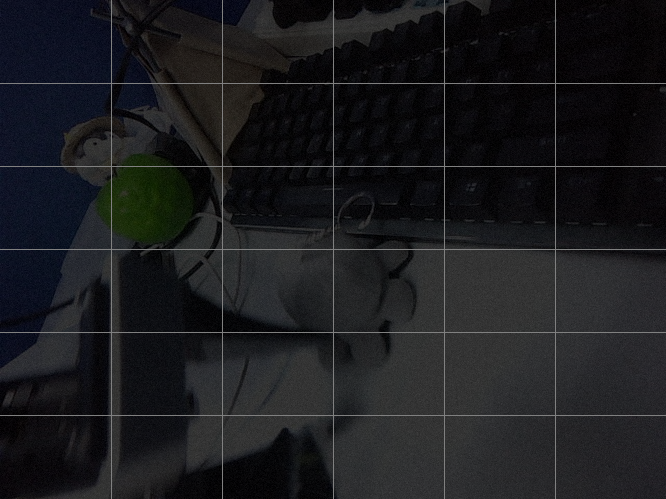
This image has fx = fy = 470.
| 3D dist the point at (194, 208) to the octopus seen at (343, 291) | 27 cm |
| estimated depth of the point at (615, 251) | 19 cm |
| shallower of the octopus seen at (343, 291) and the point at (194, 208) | The octopus seen at (343, 291) |
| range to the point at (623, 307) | 19 cm |
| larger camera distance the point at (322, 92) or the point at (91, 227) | The point at (91, 227) |
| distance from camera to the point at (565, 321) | 21 cm |
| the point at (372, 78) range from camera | 29 cm |
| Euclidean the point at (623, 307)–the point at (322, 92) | 23 cm |
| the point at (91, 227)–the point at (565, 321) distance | 46 cm |
